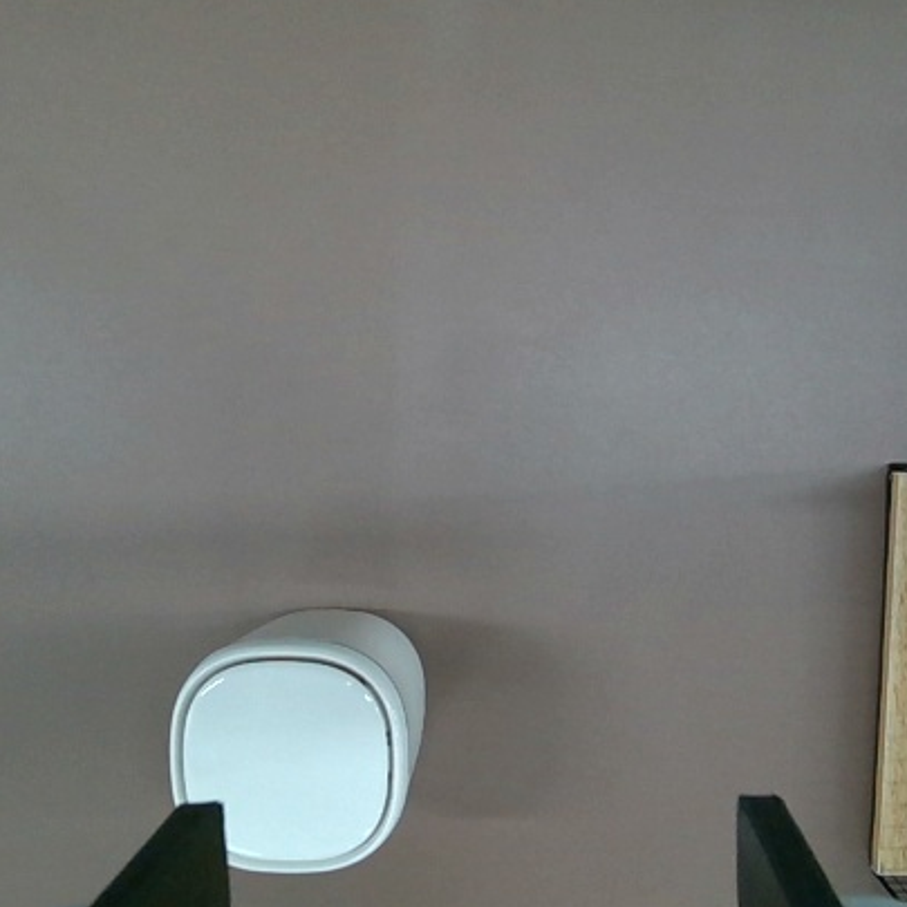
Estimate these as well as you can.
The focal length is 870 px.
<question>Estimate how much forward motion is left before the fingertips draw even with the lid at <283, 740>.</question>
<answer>30.2 cm in the pointing direction.</answer>
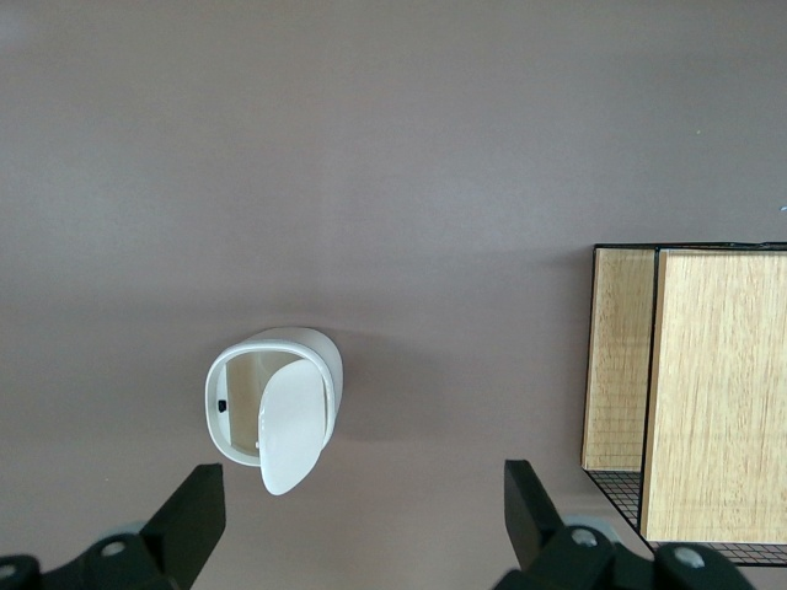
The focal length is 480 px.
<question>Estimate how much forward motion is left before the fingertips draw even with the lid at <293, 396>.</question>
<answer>30.7 cm in the pointing direction.</answer>
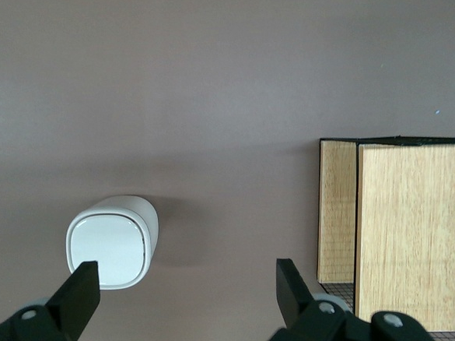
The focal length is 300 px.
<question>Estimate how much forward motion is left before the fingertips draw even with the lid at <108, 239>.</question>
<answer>29.3 cm in the pointing direction.</answer>
